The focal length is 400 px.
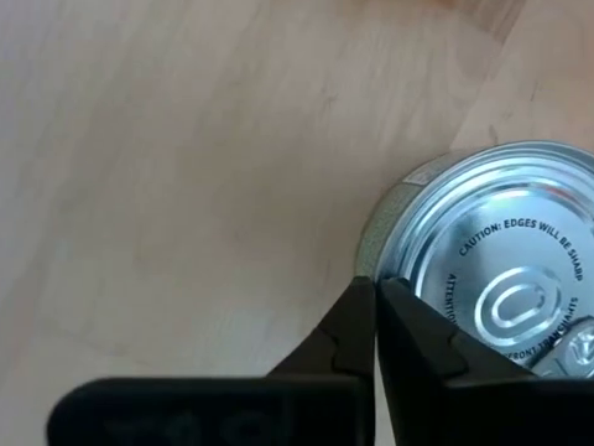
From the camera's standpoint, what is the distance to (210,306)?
13.1 centimetres

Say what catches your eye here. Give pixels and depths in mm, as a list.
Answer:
- can [514,254]: 110 mm

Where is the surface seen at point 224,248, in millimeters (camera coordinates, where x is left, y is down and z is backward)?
(22, 8, -128)

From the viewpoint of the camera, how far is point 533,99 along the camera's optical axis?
4.92 inches

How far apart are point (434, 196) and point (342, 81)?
0.05m

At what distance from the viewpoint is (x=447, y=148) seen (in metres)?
0.13

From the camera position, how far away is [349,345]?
6.7 centimetres

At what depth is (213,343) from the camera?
0.436 feet

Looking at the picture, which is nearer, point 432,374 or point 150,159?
point 432,374

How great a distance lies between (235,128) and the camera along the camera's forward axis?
0.12m

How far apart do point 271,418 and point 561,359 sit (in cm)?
11.7

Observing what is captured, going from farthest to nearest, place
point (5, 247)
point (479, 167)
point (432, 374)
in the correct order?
point (5, 247) → point (479, 167) → point (432, 374)

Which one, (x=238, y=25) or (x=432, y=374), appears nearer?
(x=432, y=374)

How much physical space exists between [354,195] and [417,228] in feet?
0.09

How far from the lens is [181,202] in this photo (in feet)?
0.41

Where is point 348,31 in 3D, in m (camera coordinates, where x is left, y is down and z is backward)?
(-0.016, -0.057, -0.120)

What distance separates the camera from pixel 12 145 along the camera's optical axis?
0.12 meters

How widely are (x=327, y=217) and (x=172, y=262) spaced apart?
50mm
